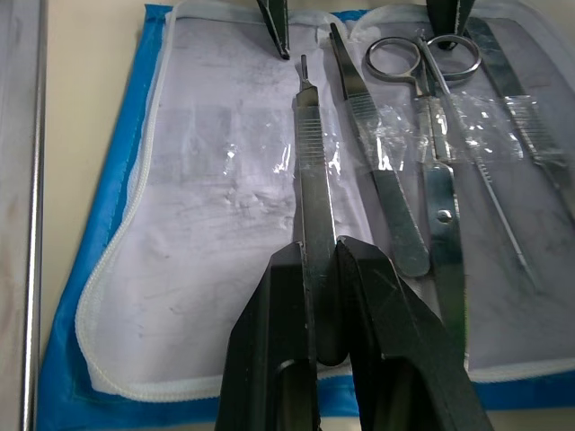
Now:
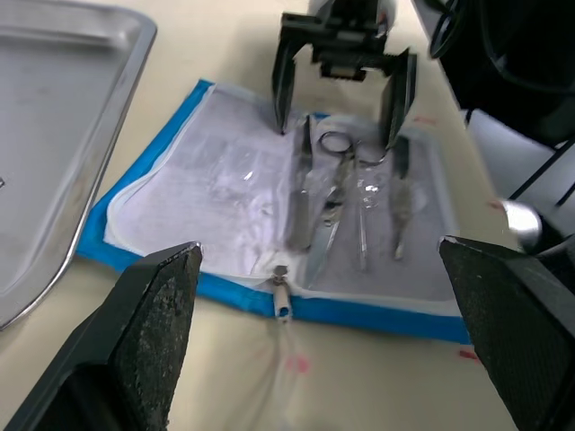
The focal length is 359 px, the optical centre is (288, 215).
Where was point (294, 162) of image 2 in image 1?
[342, 113]
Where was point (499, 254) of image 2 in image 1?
on the gripper
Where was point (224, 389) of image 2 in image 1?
out of view
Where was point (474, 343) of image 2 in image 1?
on the gripper
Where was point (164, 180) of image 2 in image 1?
[155, 212]
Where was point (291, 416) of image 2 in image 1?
out of view
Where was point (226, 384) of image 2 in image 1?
out of view
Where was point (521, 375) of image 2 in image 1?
on the gripper
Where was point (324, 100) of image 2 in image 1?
out of view
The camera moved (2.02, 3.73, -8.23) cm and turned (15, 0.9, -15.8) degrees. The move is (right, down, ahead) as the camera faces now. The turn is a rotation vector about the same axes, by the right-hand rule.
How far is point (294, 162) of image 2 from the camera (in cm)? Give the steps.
Same point in image 1: (342, 113)
Lens distortion: small
Without the rotation = (342, 113) rotated by (-15, -0.9, 15.8) degrees = (347, 226)
Shift in y = 226 - 162 = 64 px
Pixels from centre = 226 - 215 = 11 px
Depth = (focal length · move down - pixels from centre · move ahead) / shift = (359 · 3.73 - 11 · (-8.23)) / 64 = (1339.07 - (-90.53)) / 64 = 1429.6 / 64 = 22.3 cm
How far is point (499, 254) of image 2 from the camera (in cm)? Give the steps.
Same point in image 1: it moves with the camera, so can't triangulate
Depth by eye ≈ 7.9 cm
